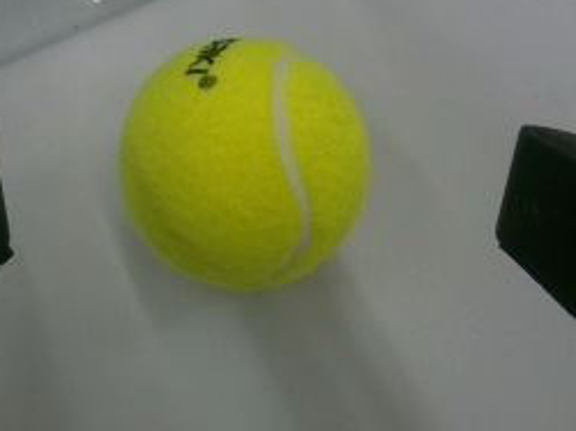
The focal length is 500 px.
**Tell me how wide the tennis ball seen at column 245, row 164 is.**
61 mm

